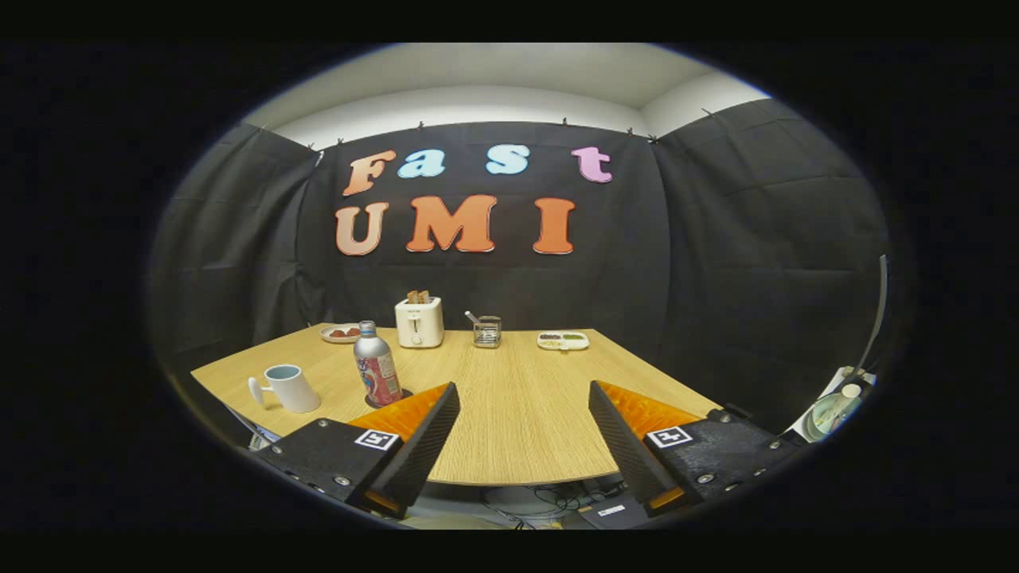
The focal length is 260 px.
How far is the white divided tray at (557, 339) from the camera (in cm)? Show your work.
Physical size ≈ 16.9 cm
Edges: (536, 340), (588, 340)
Apparent size = 588 − 536 = 52 px
Depth = focal length × physical size ÷ apparent size = 260 × 16.9 ÷ 52 = 84.5 cm
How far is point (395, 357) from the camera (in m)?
0.644
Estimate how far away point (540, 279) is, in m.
0.982
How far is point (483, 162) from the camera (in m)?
0.895
